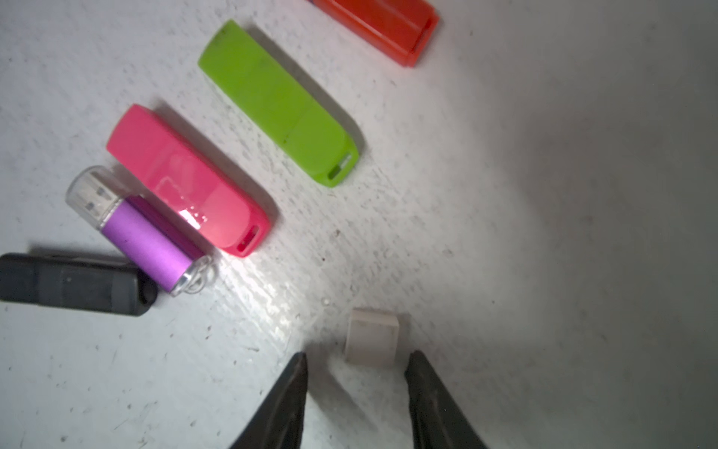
Estimate, in the real 3D scene, the distance from pixel (216, 394) to pixel (282, 143). Write numbers in words.
Nine centimetres.
Let me know whether pixel (584, 214) is farther from the camera than 5.1 centimetres. (yes/no)
Yes.
Tell me how far into the scene pixel (115, 104) sits, measured from the camera. Write numbers in words.
Nine centimetres.
How far does pixel (213, 192) lie from the point of view of this shot? Write numbers in words.
Eight centimetres.
How far does the camera sit from pixel (216, 394)? Write numbers in words.
Ten centimetres.
